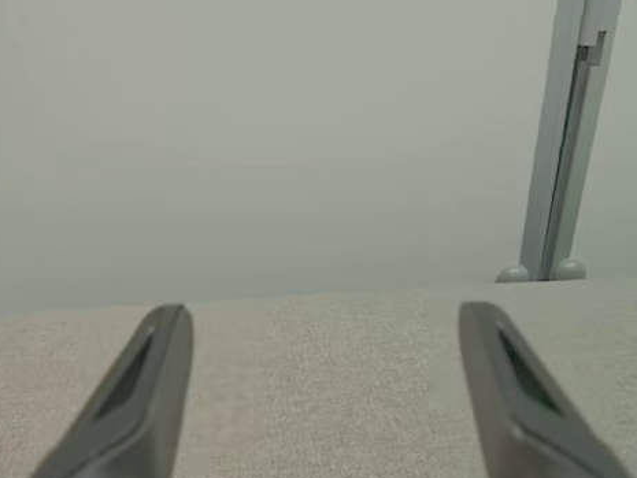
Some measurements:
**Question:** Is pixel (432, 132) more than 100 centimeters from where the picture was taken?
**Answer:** No.

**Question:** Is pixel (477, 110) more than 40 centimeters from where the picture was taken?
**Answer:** Yes.

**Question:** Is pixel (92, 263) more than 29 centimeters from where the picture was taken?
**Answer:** Yes.

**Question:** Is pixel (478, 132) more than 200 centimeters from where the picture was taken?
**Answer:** No.

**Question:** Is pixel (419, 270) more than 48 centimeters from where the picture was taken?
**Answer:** Yes.

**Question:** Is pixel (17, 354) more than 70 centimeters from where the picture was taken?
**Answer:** No.

